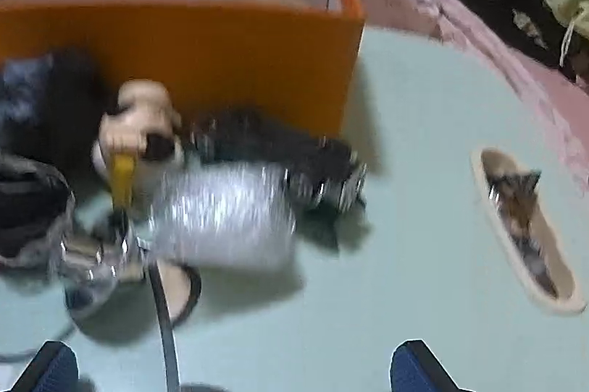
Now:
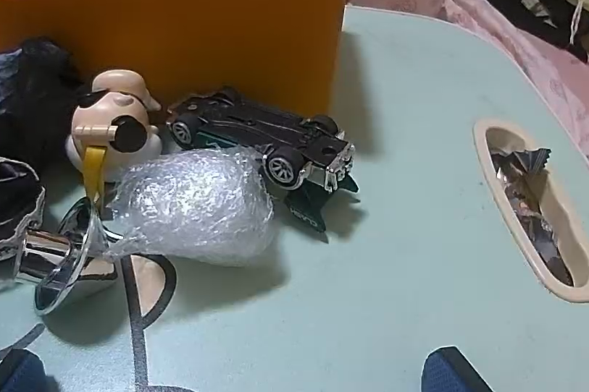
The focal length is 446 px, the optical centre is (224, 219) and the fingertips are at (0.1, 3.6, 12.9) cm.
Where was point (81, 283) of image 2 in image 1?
[115, 287]
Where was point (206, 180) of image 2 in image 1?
[236, 195]
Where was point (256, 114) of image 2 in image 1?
[276, 134]
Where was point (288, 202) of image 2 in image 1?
[305, 217]
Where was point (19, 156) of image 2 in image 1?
[49, 162]
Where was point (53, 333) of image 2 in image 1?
[84, 332]
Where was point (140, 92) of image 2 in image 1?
[165, 105]
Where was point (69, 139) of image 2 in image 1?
[95, 148]
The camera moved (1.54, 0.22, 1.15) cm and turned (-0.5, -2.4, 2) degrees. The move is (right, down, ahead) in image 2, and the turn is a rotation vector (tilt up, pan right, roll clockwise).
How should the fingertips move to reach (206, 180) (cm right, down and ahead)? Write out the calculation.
Match in image 1: (236, 195)
Lens distortion: small
Corrected for the turn = (236, 195) rotated by (0.5, 2.4, -2) degrees = (254, 190)
Shift in x = 254 - 206 = 48 px
Pixels from centre = 254 - 224 = 30 px
Depth = (focal length × move right - pixels from centre × move ahead) / shift = (446 × 1.54 - 30 × 1.15) / 48 = (686.84 - 34.5) / 48 = 652.34 / 48 = 13.6 cm
Right of the camera = (x - centre x) × depth / focal length = (206 - 224) × 13.6 / 446 = -0.5 cm
Down from the camera = (y - centre y) × depth / focal length = (180 - 219) × 13.6 / 446 = -1.2 cm
From the fingertips = (right, down, depth) - fingertips = (-0.5, -1.2, 13.6) - (0.1, 3.6, 12.9) = (-0.6, -4.8, 0.7) cm
Between the fingers? no
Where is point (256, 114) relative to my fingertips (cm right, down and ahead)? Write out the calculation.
Match in image 1: (276, 134)
Lens distortion: small
Corrected for the turn = (276, 134) rotated by (0.5, 2.4, -2) degrees = (292, 127)
Shift in x = 292 - 256 = 36 px
Pixels from centre = 292 - 224 = 68 px
Depth = (focal length × move right - pixels from centre × move ahead) / shift = (446 × 1.54 - 68 × 1.15) / 36 = (686.84 - 78.2) / 36 = 608.64 / 36 = 16.9 cm
Right of the camera = (x - centre x) × depth / focal length = (256 - 224) × 16.9 / 446 = 1.2 cm
Down from the camera = (y - centre y) × depth / focal length = (114 - 219) × 16.9 / 446 = -4.0 cm
From the fingertips = (right, down, depth) - fingertips = (1.2, -4.0, 16.9) - (0.1, 3.6, 12.9) = (1.1, -7.6, 4.0) cm
Between the fingers? no
